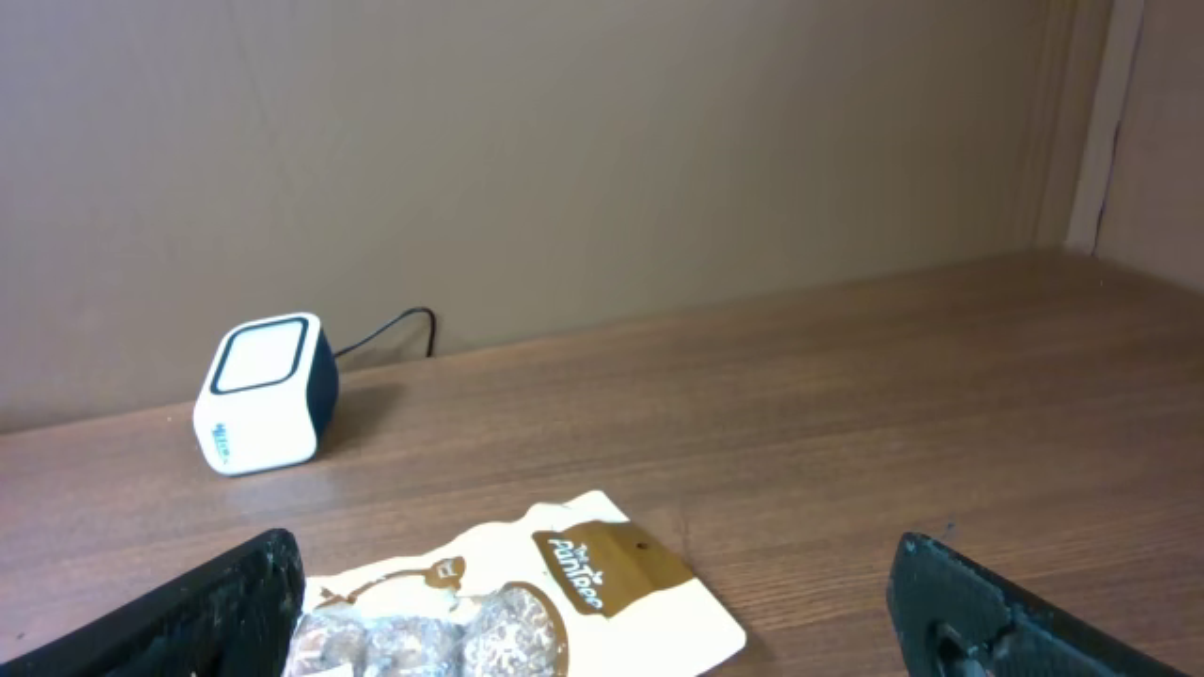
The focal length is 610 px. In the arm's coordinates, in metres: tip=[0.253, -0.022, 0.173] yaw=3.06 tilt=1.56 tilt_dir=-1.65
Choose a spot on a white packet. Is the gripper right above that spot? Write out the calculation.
White packet: pixel (554, 595)
Going straight down, the gripper lands: below the image
Error right in the image ≈ -0.046 m
Error up in the image ≈ 0.140 m
Image right, in the arm's axes = (cos(yaw), sin(yaw)) = (cos(3.06), sin(3.06)) = (-0.997, 0.082)
Image up, in the arm's axes = (-sin(yaw), cos(yaw)) = (-0.082, -0.997)
Move = error right · image right + error up · image up = -0.046 · (-0.997, 0.082) + 0.140 · (-0.082, -0.997) = (0.034, -0.143) m
New position = tip + move = (0.253, -0.022) + (0.034, -0.143) = (0.287, -0.165) m
Length of the move = √(0.034² + (-0.143)²) = 0.147 m
Lined up (within 0.02 m)? 0.147 ≥ 0.02, so no
